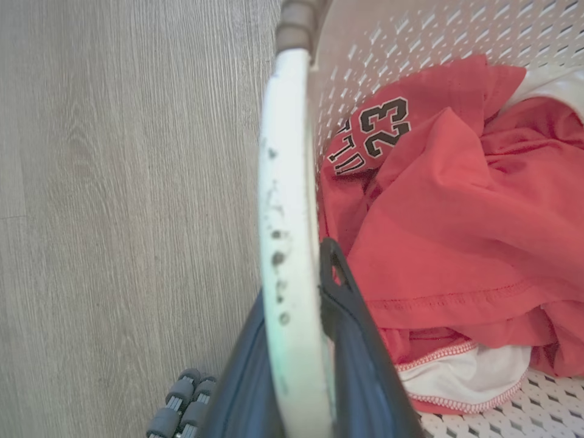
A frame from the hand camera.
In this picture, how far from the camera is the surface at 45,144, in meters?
The surface at 45,144 sits about 0.373 meters away.
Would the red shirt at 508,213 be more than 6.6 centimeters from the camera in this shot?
Yes
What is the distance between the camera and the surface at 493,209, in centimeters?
12.6 centimeters.
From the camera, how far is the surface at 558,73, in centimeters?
Approximately 17.1 centimeters.
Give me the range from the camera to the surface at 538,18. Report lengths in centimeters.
15.0 centimeters or so.
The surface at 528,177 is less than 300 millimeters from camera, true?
Yes
